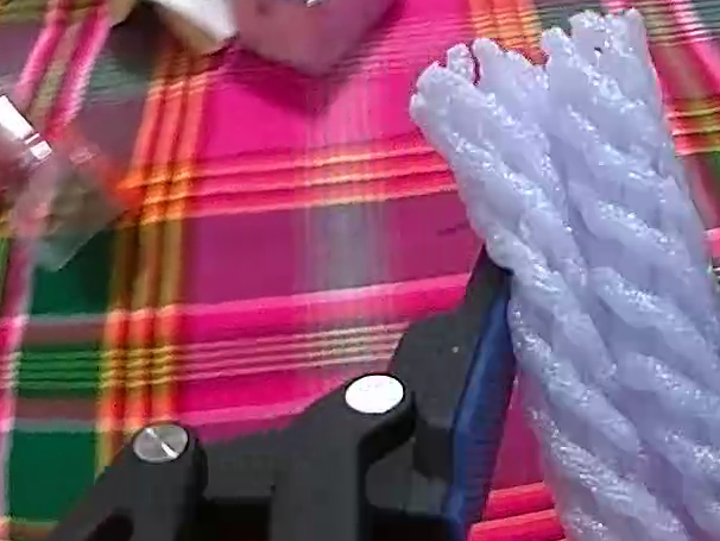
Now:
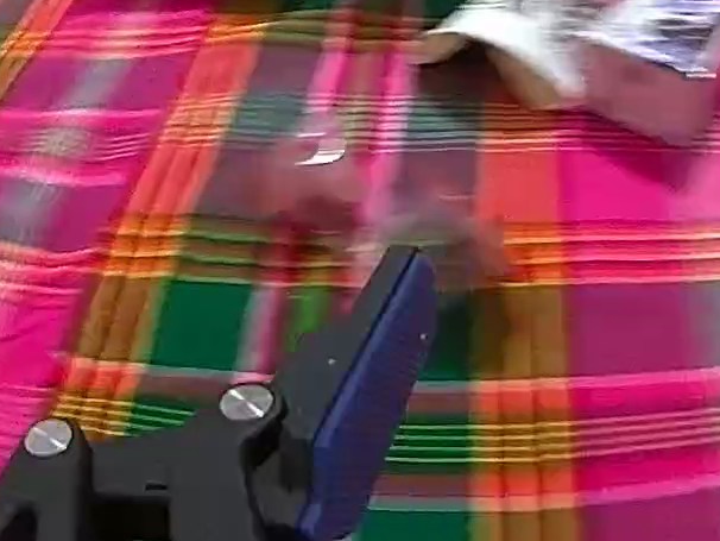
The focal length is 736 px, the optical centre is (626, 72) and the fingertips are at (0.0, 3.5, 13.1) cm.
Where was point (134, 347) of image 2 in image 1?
out of view
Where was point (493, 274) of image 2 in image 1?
[121, 214]
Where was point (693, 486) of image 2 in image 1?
[283, 412]
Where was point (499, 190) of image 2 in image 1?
[154, 135]
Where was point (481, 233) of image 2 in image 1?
[121, 177]
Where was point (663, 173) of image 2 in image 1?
[303, 101]
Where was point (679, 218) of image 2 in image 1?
[307, 144]
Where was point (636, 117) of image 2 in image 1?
[275, 49]
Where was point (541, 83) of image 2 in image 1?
[194, 29]
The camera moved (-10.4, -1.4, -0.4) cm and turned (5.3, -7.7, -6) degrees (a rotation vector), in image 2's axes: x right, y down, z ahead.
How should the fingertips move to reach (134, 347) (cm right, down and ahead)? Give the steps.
Same point in image 1: out of view, so can't triangulate
Depth ≈ 18.0 cm
Right of the camera ≈ -15.4 cm
Down from the camera ≈ 8.6 cm
Offset = (right, down, depth) − fingertips = (-15.4, 8.6, 18.0) − (0.0, 3.5, 13.1) = (-15.4, 5.1, 4.9) cm
Between the fingers? no
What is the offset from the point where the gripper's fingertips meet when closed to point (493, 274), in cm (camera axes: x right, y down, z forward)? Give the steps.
Same point in image 1: (121, 214)
Lens distortion: too large to triangulate
Depth ≈ 21.9 cm
Right of the camera ≈ -4.1 cm
Down from the camera ≈ 6.2 cm
Offset = (right, down, depth) − fingertips = (-4.1, 6.2, 21.9) − (0.0, 3.5, 13.1) = (-4.1, 2.7, 8.8) cm
Between the fingers? no
